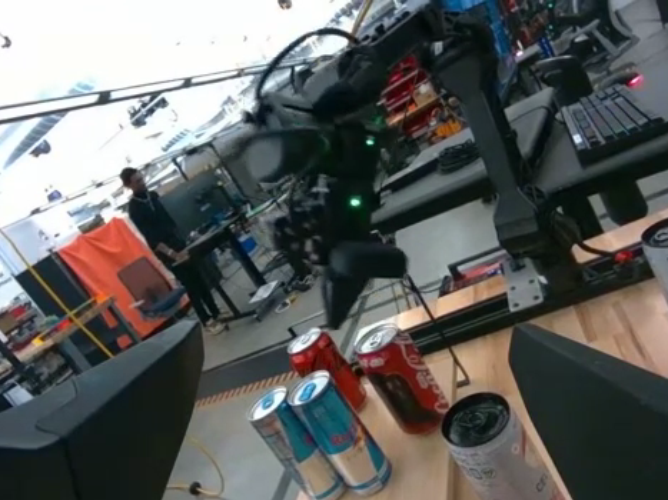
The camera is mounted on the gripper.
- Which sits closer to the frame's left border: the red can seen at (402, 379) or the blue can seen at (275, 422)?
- The blue can.
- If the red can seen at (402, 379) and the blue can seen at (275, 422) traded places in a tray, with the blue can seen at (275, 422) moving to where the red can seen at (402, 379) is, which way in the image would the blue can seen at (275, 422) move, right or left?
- Right.
